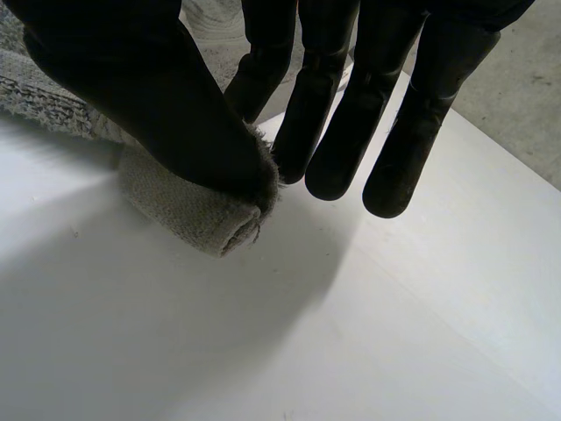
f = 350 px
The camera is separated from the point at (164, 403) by 90 millimeters.
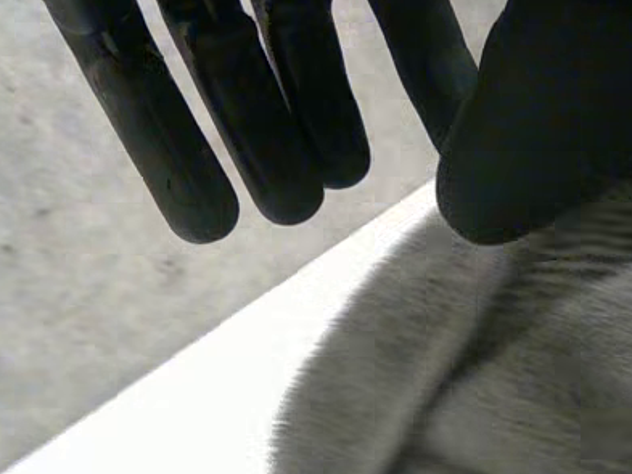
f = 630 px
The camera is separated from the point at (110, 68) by 124 millimeters.
